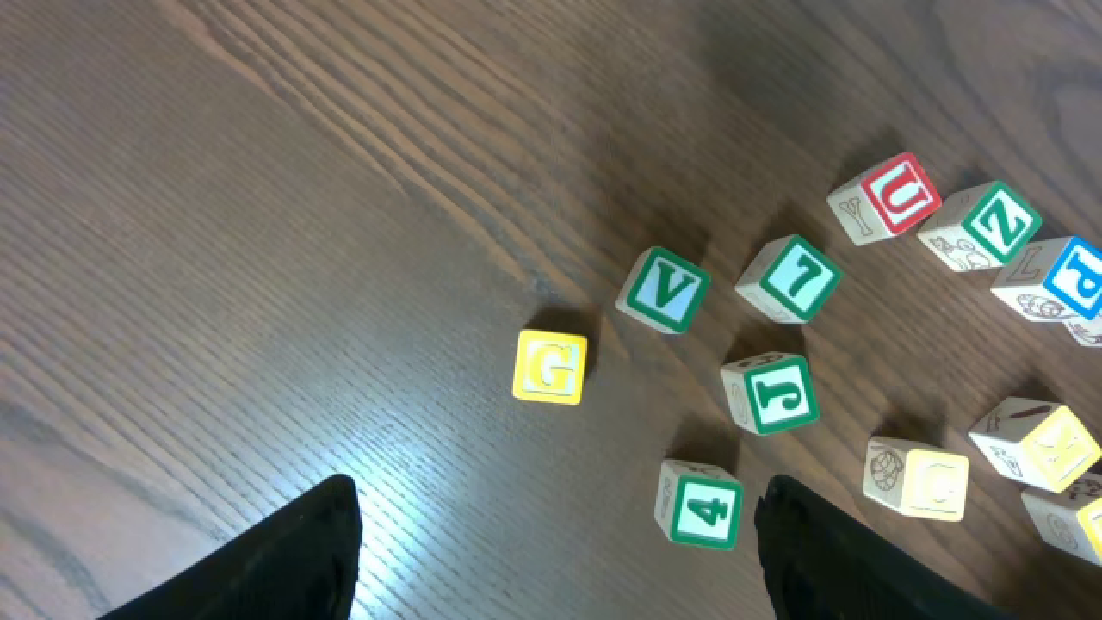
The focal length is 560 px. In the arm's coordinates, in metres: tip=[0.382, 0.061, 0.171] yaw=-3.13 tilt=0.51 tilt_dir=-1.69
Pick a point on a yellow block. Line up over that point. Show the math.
Yellow block: at (935, 474)
Going straight down, the gripper lands at: (525, 398)
Error right in the picture ≈ 0.185 m
Error up in the picture ≈ -0.031 m
Picture right, in the arm's axes = (cos(yaw), sin(yaw)) = (cos(-3.13), sin(-3.13)) = (-1.000, -0.012)
Picture up, in the arm's axes = (-sin(yaw), cos(yaw)) = (0.012, -1.000)
Move = error right × picture right + error up × picture up = 0.185 × (-1.000, -0.012) + (-0.031) × (0.012, -1.000) = (-0.185, 0.029) m
New position = tip + move = (0.382, 0.061) + (-0.185, 0.029) = (0.197, 0.090) m
Distance to move = √((-0.185)² + 0.029²) = 0.187 m
Lined up before moving (within 0.02 m)? 0.187 ≥ 0.02, so no
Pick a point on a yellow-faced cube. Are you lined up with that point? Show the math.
Yellow-faced cube: at (548, 372)
Going straight down, the gripper lands at: (525, 398)
Error right in the picture ≈ 0.009 m
Error up in the picture ≈ 0.014 m
Picture right, in the arm's axes = (cos(yaw), sin(yaw)) = (cos(-3.13), sin(-3.13)) = (-1.000, -0.012)
Picture up, in the arm's axes = (-sin(yaw), cos(yaw)) = (0.012, -1.000)
Move = error right × picture right + error up × picture up = 0.009 × (-1.000, -0.012) + 0.014 × (0.012, -1.000) = (-0.009, -0.014) m
New position = tip + move = (0.382, 0.061) + (-0.009, -0.014) = (0.373, 0.047) m
Distance to move = √((-0.009)² + (-0.014)²) = 0.017 m
Lined up (within 0.02 m)? 0.017 < 0.02, so yes
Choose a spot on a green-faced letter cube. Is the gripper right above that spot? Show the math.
Green-faced letter cube: at (767, 379)
Going straight down, the gripper lands at: (525, 398)
Error right in the picture ≈ 0.106 m
Error up in the picture ≈ 0.012 m
Picture right, in the arm's axes = (cos(yaw), sin(yaw)) = (cos(-3.13), sin(-3.13)) = (-1.000, -0.012)
Picture up, in the arm's axes = (-sin(yaw), cos(yaw)) = (0.012, -1.000)
Move = error right × picture right + error up × picture up = 0.106 × (-1.000, -0.012) + 0.012 × (0.012, -1.000) = (-0.106, -0.013) m
New position = tip + move = (0.382, 0.061) + (-0.106, -0.013) = (0.276, 0.048) m
Distance to move = √((-0.106)² + (-0.013)²) = 0.107 m
Lined up (within 0.02 m)? 0.107 ≥ 0.02, so no
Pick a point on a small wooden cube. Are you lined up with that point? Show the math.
Small wooden cube: at (698, 502)
Going straight down, the gripper lands at: (525, 398)
Error right in the picture ≈ 0.076 m
Error up in the picture ≈ -0.043 m
Picture right, in the arm's axes = (cos(yaw), sin(yaw)) = (cos(-3.13), sin(-3.13)) = (-1.000, -0.012)
Picture up, in the arm's axes = (-sin(yaw), cos(yaw)) = (0.012, -1.000)
Move = error right × picture right + error up × picture up = 0.076 × (-1.000, -0.012) + (-0.043) × (0.012, -1.000) = (-0.077, 0.042) m
New position = tip + move = (0.382, 0.061) + (-0.077, 0.042) = (0.305, 0.103) m
Distance to move = √((-0.077)² + 0.042²) = 0.088 m
Lined up (within 0.02 m)? 0.088 ≥ 0.02, so no
